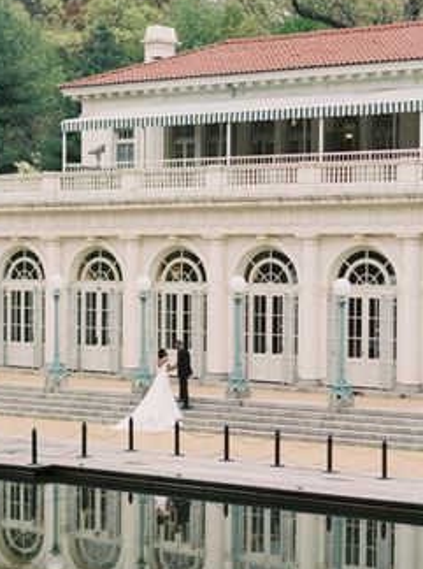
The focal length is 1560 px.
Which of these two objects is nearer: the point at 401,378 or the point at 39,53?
the point at 401,378

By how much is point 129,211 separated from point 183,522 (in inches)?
652

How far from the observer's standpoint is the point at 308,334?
3761cm

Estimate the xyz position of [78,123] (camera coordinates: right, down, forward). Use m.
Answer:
(-3.73, -4.50, 43.69)

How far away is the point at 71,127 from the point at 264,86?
5525 mm

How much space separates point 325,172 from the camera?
124ft

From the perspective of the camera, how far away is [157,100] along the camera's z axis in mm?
44739

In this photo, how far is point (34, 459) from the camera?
93.7 feet

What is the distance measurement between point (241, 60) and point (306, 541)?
77.6 ft

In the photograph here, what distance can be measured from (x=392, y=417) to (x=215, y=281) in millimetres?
7720

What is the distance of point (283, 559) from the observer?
2223cm

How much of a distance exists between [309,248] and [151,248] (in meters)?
4.80

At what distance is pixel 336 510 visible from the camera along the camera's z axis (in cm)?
2540

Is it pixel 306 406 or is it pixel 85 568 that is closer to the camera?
pixel 85 568

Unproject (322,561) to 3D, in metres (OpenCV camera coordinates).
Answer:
(1.56, 3.91, 22.16)

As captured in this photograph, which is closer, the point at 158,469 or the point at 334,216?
the point at 158,469

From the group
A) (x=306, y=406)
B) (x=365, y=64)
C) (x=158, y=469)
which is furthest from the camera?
(x=365, y=64)

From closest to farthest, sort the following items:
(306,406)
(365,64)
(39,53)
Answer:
(306,406), (365,64), (39,53)

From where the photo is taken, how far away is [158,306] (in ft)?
133

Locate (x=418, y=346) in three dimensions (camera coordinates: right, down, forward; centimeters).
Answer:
(476, 143, 3615)

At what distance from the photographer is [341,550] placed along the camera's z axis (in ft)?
74.7

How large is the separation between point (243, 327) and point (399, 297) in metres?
3.89

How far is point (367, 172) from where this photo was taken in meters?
37.2
